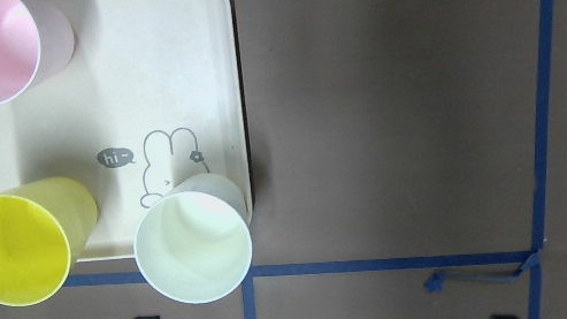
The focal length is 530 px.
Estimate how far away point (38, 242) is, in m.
0.404
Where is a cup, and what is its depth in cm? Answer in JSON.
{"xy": [21, 238], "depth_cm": 39.6}
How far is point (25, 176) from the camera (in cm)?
41.9
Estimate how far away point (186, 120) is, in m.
0.413
